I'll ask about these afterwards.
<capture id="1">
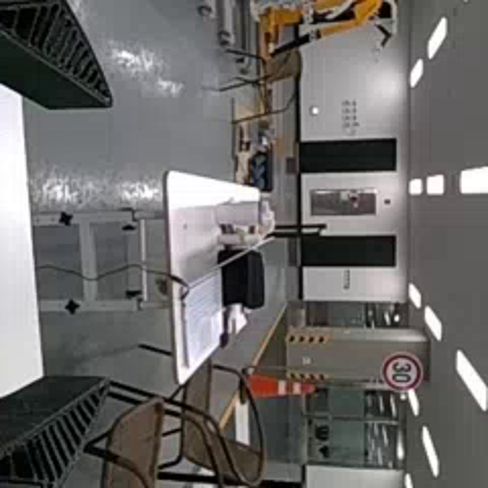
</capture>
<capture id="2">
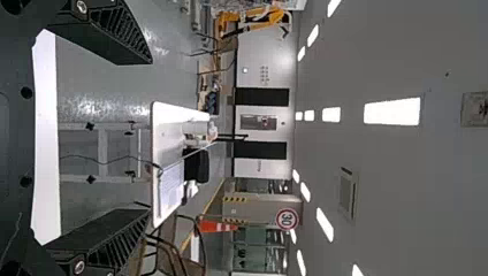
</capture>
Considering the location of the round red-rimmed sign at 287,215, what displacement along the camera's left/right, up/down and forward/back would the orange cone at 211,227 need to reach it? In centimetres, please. Right by 148.0 cm, up by 18.0 cm and forward by 13.4 cm.
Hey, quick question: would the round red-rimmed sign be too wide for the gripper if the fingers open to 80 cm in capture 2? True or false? False.
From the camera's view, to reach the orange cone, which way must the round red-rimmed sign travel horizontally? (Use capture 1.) Left.
